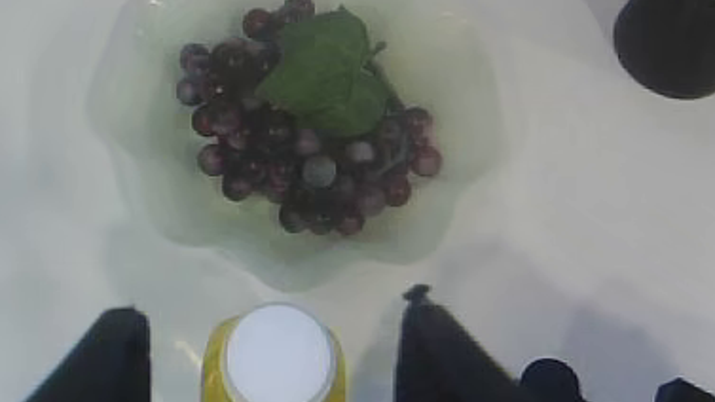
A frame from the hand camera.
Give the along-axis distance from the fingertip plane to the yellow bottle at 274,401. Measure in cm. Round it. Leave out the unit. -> 16
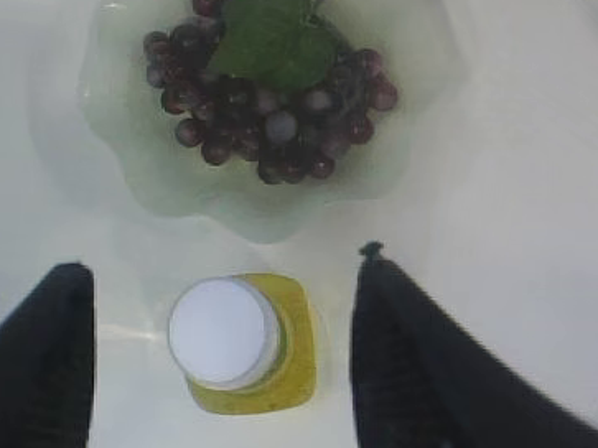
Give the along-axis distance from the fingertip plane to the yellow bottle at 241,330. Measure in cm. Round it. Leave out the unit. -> 15
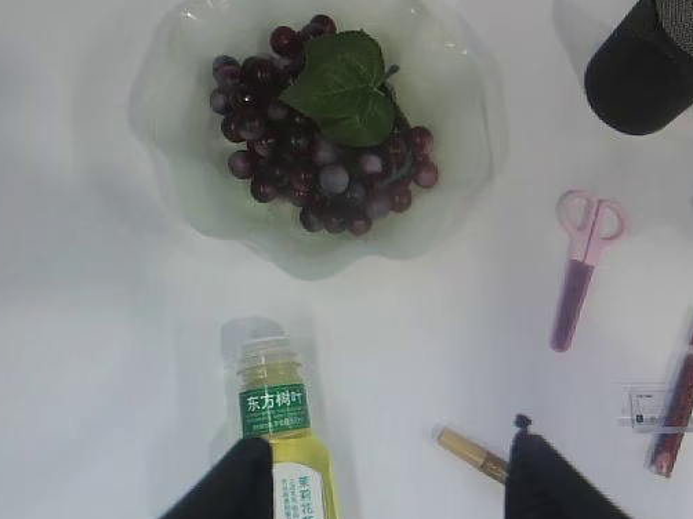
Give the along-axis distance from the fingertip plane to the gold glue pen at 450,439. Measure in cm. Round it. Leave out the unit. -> 29
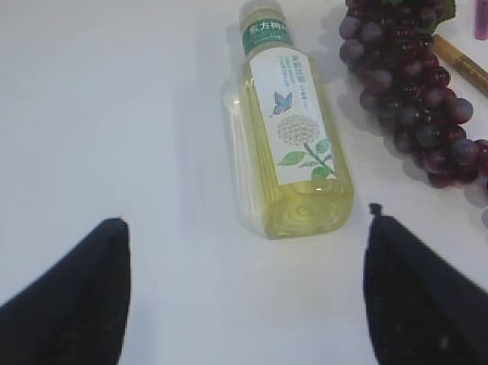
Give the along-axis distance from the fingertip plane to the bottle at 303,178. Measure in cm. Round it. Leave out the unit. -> 20
